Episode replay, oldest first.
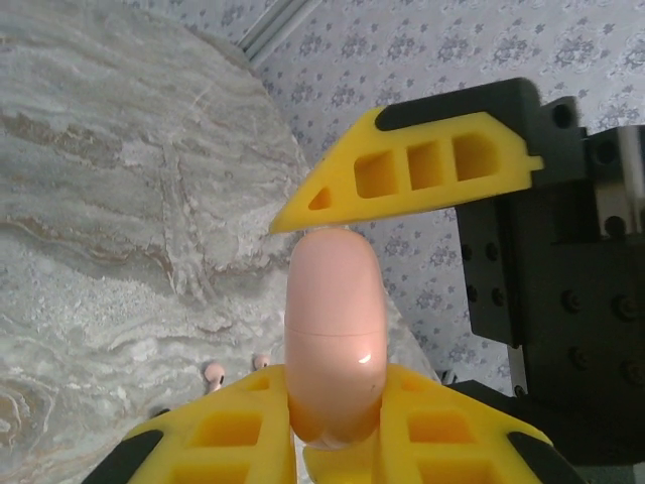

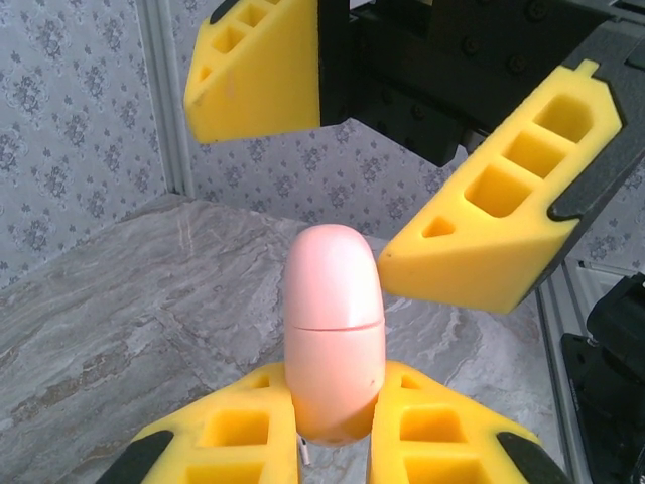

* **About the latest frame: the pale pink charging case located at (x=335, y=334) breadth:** 1.8 cm
